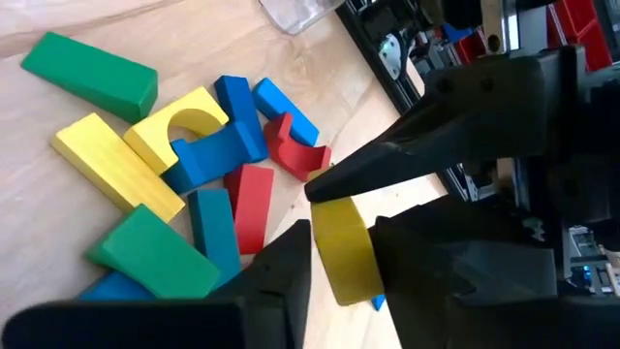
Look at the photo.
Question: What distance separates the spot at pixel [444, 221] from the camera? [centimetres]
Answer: around 13.7 centimetres

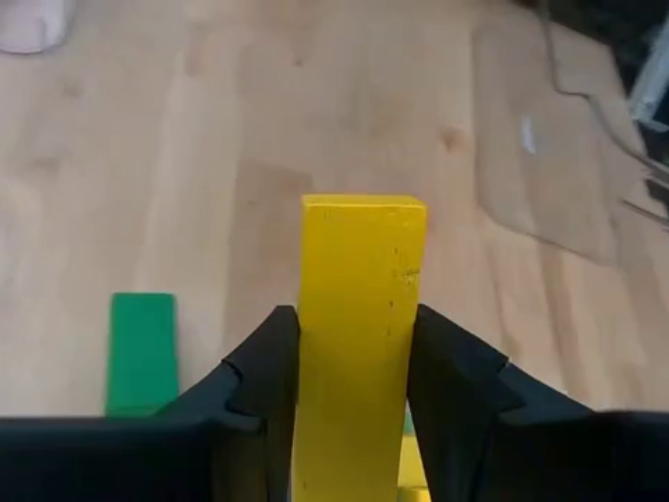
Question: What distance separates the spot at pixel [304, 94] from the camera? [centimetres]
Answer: around 31.5 centimetres

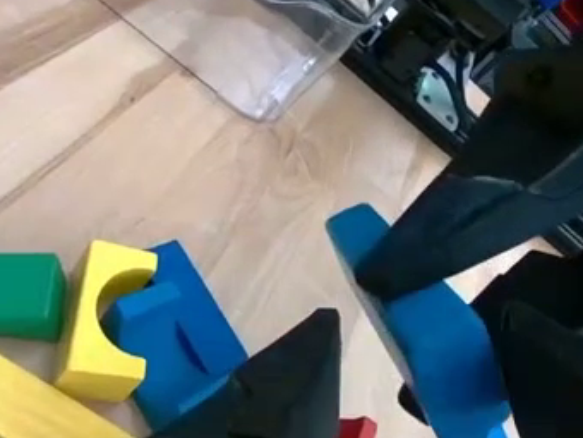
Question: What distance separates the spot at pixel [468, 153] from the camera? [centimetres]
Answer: around 13.0 centimetres

